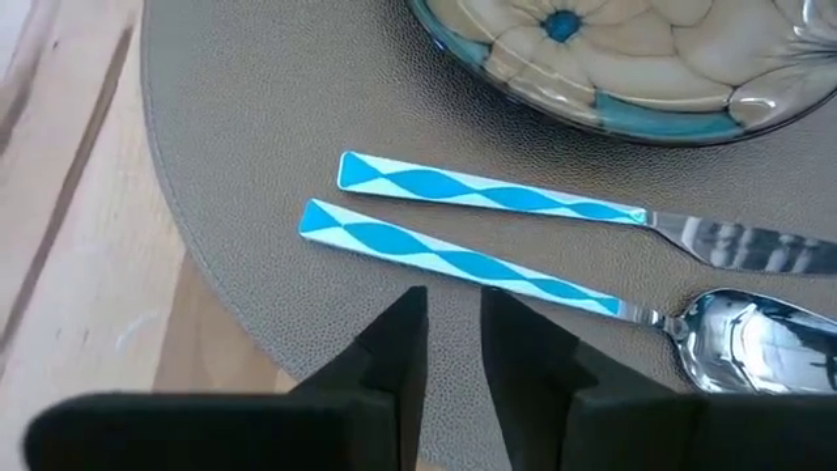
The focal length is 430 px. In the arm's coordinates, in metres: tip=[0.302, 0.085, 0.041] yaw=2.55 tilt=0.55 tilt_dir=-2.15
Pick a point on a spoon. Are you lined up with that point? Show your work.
Spoon: pixel (457, 257)
Spot straight below the gripper: (445, 311)
Gap right in the picture ≈ 0.004 m
Gap up in the picture ≈ 0.021 m
Picture right, in the arm's axes = (cos(yaw), sin(yaw)) = (cos(2.55), sin(2.55)) = (-0.830, 0.558)
Picture up, in the arm's axes = (-sin(yaw), cos(yaw)) = (-0.558, -0.830)
Move = gap right × picture right + gap up × picture up = 0.004 × (-0.830, 0.558) + 0.021 × (-0.558, -0.830) = (-0.015, -0.015) m
Target = tip + move = (0.302, 0.085) + (-0.015, -0.015) = (0.287, 0.070) m
Distance to move = √((-0.015)² + (-0.015)²) = 0.021 m
Lined up (within 0.02 m)? 0.021 ≥ 0.02, so no
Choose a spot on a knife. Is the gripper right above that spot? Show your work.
Knife: pixel (497, 196)
Spot straight below the gripper: (445, 311)
Gap right in the picture ≈ 0.021 m
Gap up in the picture ≈ 0.044 m
Picture right, in the arm's axes = (cos(yaw), sin(yaw)) = (cos(2.55), sin(2.55)) = (-0.830, 0.558)
Picture up, in the arm's axes = (-sin(yaw), cos(yaw)) = (-0.558, -0.830)
Move = gap right × picture right + gap up × picture up = 0.021 × (-0.830, 0.558) + 0.044 × (-0.558, -0.830) = (-0.042, -0.025) m
Target = tip + move = (0.302, 0.085) + (-0.042, -0.025) = (0.260, 0.060) m
Distance to move = √((-0.042)² + (-0.025)²) = 0.049 m
Lined up (within 0.02 m)? 0.049 ≥ 0.02, so no
